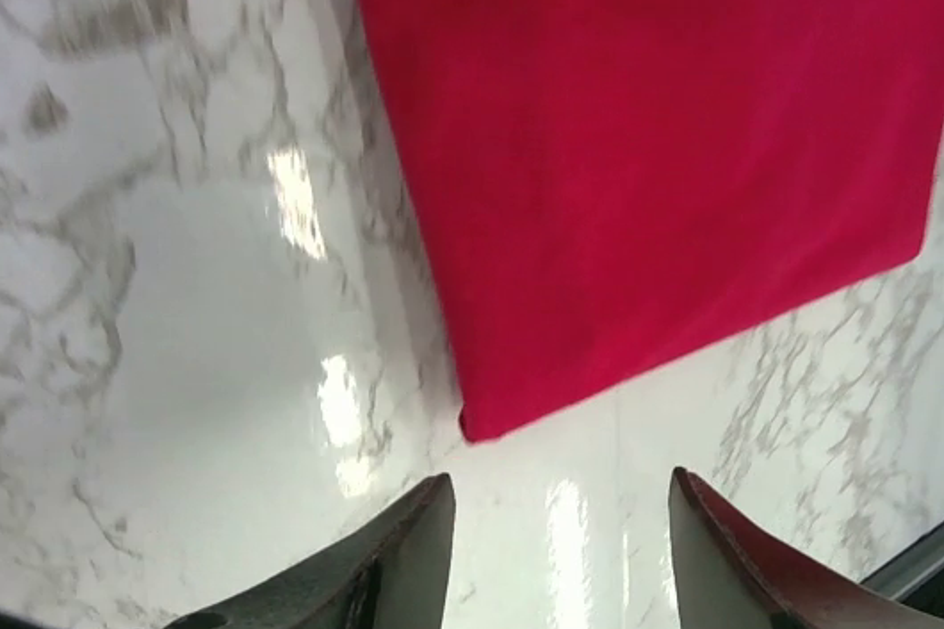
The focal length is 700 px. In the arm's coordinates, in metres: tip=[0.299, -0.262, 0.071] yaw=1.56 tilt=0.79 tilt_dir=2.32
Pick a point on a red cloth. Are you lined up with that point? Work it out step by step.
Red cloth: pixel (652, 159)
Going straight down, the gripper lands at: (460, 424)
Gap right in the image ≈ 0.062 m
Gap up in the image ≈ 0.064 m
Image right, in the arm's axes = (cos(yaw), sin(yaw)) = (cos(1.56), sin(1.56)) = (0.011, 1.000)
Image up, in the arm's axes = (-sin(yaw), cos(yaw)) = (-1.000, 0.011)
Move = gap right × image right + gap up × image up = 0.062 × (0.011, 1.000) + 0.064 × (-1.000, 0.011) = (-0.063, 0.063) m
Target = tip + move = (0.299, -0.262) + (-0.063, 0.063) = (0.236, -0.199) m
Distance to move = √((-0.063)² + 0.063²) = 0.089 m
Lined up (within 0.02 m)? 0.089 ≥ 0.02, so no
